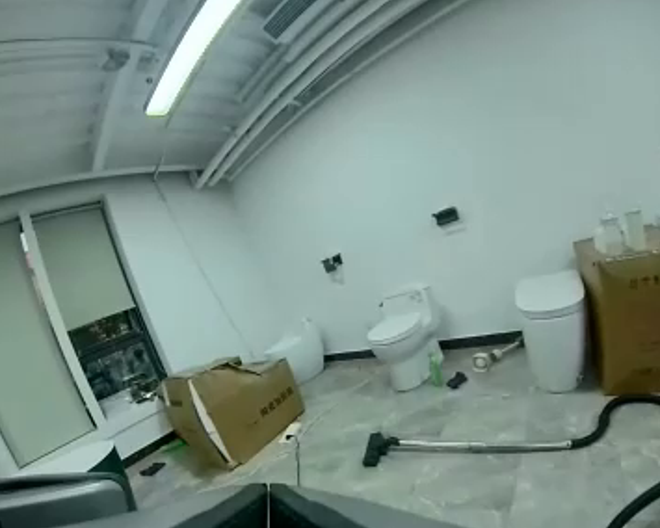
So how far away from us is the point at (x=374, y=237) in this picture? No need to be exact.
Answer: 271 centimetres
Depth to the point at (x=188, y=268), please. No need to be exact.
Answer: 290 centimetres
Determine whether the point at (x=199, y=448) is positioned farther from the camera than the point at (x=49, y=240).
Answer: no
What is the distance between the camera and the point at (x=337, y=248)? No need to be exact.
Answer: 295 centimetres
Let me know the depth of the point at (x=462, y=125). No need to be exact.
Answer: 213 centimetres
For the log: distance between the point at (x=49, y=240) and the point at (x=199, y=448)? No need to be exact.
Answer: 252 centimetres
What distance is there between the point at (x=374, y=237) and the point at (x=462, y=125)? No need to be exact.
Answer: 116 centimetres
